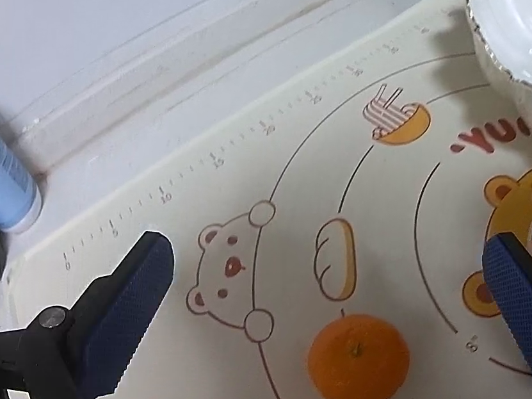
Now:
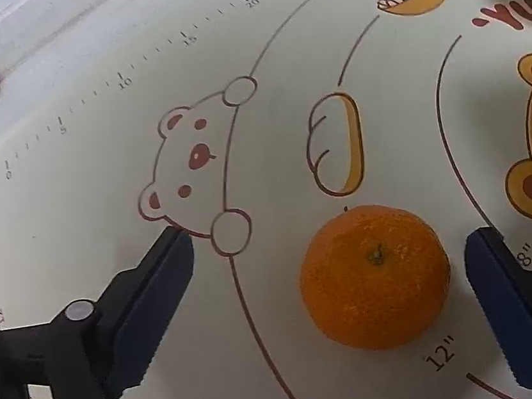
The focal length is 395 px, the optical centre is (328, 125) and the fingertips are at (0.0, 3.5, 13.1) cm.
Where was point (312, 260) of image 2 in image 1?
[315, 350]
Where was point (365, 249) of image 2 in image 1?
[349, 346]
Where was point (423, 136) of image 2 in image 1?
[402, 254]
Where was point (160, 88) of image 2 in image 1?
[196, 205]
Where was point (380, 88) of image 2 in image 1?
[371, 213]
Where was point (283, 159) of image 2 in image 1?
[296, 271]
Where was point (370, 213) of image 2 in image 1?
[355, 321]
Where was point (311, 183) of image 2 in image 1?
[317, 291]
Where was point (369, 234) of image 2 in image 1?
[352, 336]
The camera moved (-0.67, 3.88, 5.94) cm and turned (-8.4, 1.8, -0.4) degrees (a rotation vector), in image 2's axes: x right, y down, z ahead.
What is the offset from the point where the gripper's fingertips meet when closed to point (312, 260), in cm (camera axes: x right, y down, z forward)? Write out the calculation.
Same point in image 1: (315, 350)
Lens distortion: too large to triangulate
Estimated depth ≈ 11.2 cm
Right of the camera ≈ -0.5 cm
Down from the camera ≈ 4.0 cm
Offset = (right, down, depth) - fingertips = (-0.5, 4.0, 11.2) - (0.0, 3.5, 13.1) = (-0.5, 0.5, -1.9) cm
If I closed now, would that point be between the fingertips? yes
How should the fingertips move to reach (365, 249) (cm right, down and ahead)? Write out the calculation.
Same point in image 1: (349, 346)
Lens distortion: too large to triangulate
Estimated depth ≈ 10.7 cm
Right of the camera ≈ 1.1 cm
Down from the camera ≈ 3.5 cm
Offset = (right, down, depth) - fingertips = (1.1, 3.5, 10.7) - (0.0, 3.5, 13.1) = (1.1, 0.0, -2.4) cm
If I closed now, would that point be between the fingertips? yes
